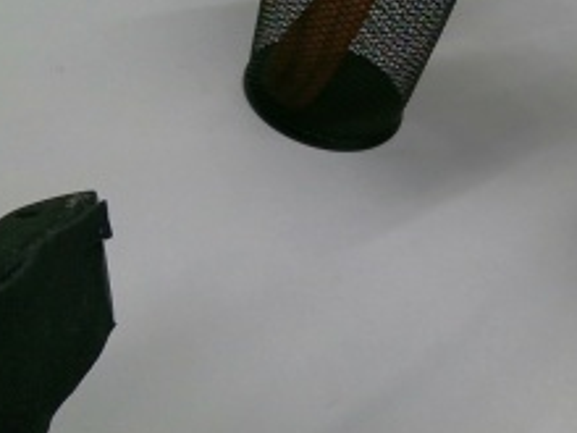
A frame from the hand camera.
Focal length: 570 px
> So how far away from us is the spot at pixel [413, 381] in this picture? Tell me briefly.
Seen from the camera, the spot at pixel [413, 381] lies at a depth of 19.7 cm.
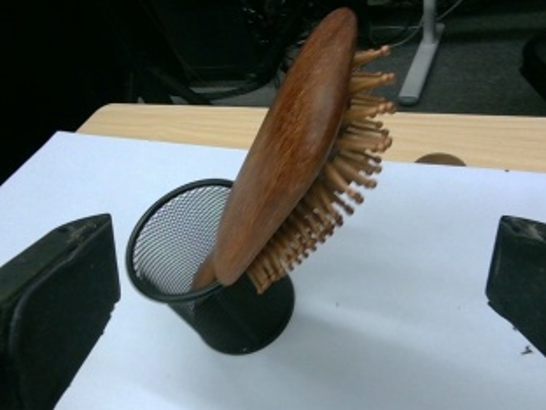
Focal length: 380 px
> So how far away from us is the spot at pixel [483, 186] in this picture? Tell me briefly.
Seen from the camera, the spot at pixel [483, 186] lies at a depth of 30.7 cm.
